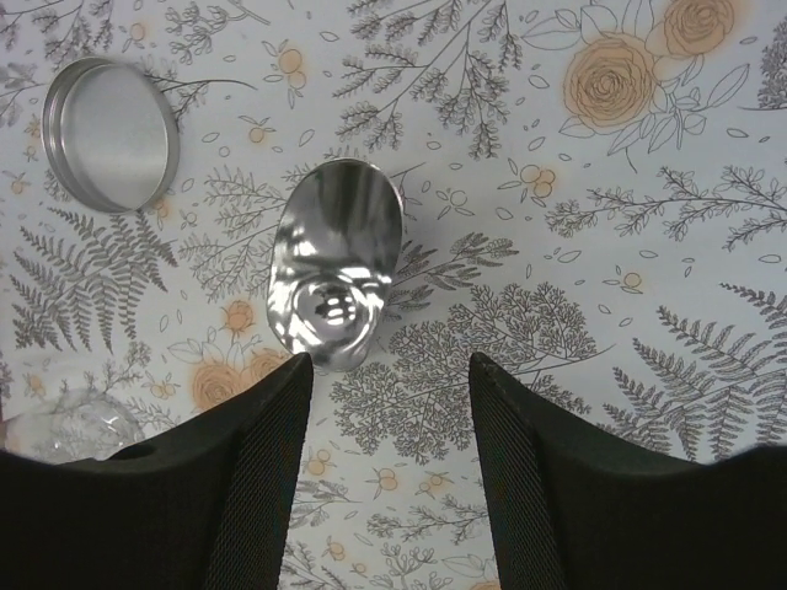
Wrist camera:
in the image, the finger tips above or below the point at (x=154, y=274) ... below
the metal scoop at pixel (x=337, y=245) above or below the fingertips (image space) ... above
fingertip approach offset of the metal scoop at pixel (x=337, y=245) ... 0.07 metres
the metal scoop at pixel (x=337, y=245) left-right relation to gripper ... left
